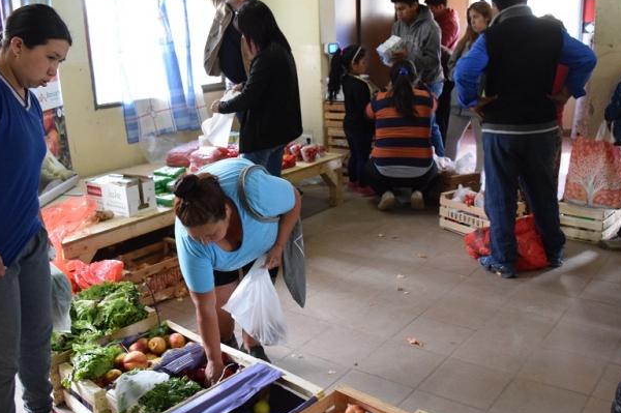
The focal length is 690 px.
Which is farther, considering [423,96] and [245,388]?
[423,96]

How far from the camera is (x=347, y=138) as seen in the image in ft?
20.4

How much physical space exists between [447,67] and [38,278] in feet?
15.4

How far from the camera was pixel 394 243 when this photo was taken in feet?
15.9

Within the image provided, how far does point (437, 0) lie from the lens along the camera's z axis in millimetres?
6564

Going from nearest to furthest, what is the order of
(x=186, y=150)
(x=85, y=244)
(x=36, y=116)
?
(x=36, y=116) → (x=85, y=244) → (x=186, y=150)

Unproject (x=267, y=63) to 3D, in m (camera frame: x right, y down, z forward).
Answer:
(-0.23, -0.78, 3.76)

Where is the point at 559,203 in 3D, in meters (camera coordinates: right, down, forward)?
(1.76, -0.02, 4.85)

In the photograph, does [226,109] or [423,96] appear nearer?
[226,109]

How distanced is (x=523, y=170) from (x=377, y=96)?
1.66 meters

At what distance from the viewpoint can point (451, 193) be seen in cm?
518

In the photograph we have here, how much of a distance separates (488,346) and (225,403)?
154 centimetres

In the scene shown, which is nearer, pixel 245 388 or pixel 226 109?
pixel 245 388

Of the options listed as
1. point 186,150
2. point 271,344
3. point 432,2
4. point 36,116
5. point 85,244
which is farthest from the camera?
point 432,2

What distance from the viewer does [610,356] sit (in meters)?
3.15

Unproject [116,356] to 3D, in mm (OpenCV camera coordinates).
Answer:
(-778, 602, 2756)

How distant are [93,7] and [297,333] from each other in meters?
3.13

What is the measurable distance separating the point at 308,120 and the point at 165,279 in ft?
10.3

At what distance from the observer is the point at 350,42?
752cm

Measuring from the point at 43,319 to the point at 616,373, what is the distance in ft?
7.84

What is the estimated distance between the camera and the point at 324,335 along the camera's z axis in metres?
3.46

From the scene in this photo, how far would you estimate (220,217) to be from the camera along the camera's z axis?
215 cm

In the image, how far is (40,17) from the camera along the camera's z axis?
203 cm
